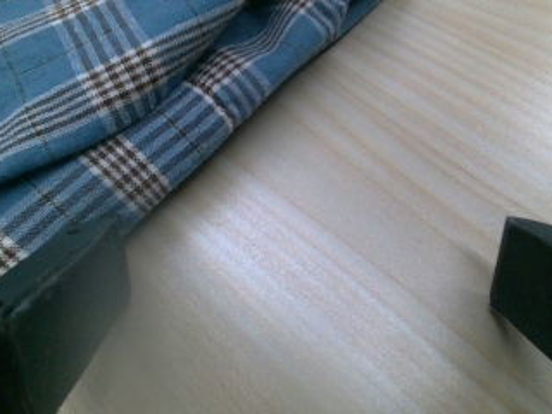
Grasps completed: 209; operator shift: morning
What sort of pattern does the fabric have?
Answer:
It has a plaid pattern of crossing stripes in blue, white and dark brown.
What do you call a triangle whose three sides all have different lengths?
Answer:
It is called a scalene triangle.
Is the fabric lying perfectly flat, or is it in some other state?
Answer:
Loosely folded and rumpled
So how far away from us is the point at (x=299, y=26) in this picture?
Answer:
around 4.2 inches
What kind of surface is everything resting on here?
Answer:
It is a pale surface with a light wood grain.
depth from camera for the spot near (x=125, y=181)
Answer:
around 3.5 inches
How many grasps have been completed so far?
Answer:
209 grasps
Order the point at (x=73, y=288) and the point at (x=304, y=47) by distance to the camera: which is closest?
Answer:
the point at (x=73, y=288)
